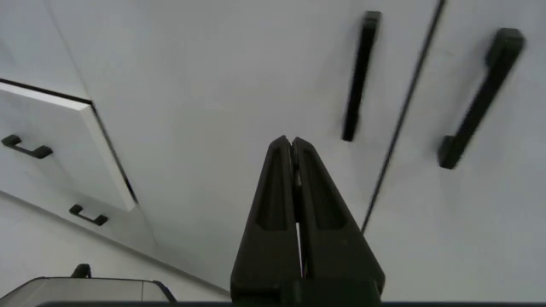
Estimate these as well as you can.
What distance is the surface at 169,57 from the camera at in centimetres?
Depth: 28.9 centimeters.
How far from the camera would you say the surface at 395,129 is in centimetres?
24.2 centimeters, roughly.
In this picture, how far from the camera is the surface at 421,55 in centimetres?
It's 20.2 centimeters away.
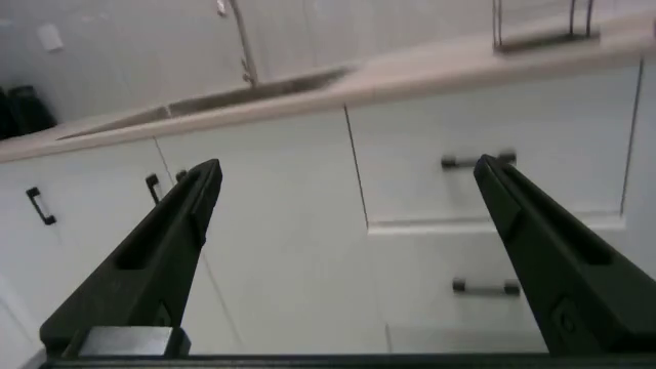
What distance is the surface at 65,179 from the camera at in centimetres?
Depth: 83.0 centimeters.
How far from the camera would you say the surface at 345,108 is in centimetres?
53.6 centimeters, roughly.
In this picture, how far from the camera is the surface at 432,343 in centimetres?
It's 66.7 centimeters away.
